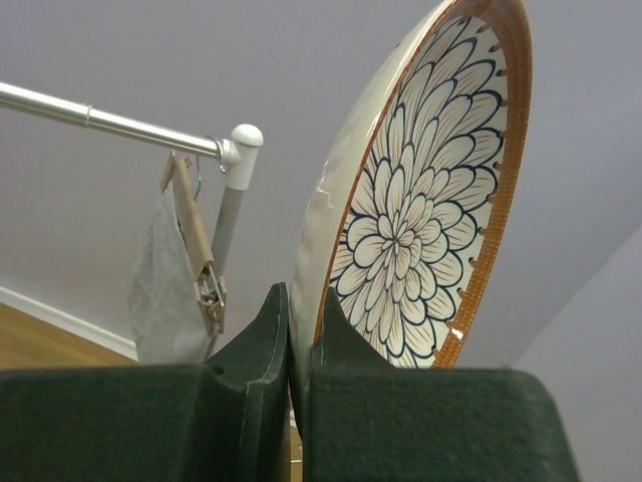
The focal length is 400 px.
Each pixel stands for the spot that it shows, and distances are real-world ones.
> Tell me the distance between the spot at (252,32) and the spot at (434,68). Tell me briefly.
About 46.4 centimeters apart.
> depth of the spot at (434,68)
Answer in a sentence.
The camera is 15.7 centimeters from the spot at (434,68).
> Estimate how far the spot at (378,424) lies from the spot at (198,104) in the physical scene. Answer in a sentence.
I get 63.4 centimeters.
> Tell me whether the spot at (83,327) is closer to the camera than the spot at (339,112). Reply YES or NO.
NO
> I want to know how far the spot at (252,32) is from the camera. Tell me briefly.
53.9 centimeters from the camera.
> Distance to the spot at (198,104) exceeds distance to the spot at (378,424) by how much? Tell me briefly.
Around 56.1 centimeters deeper.
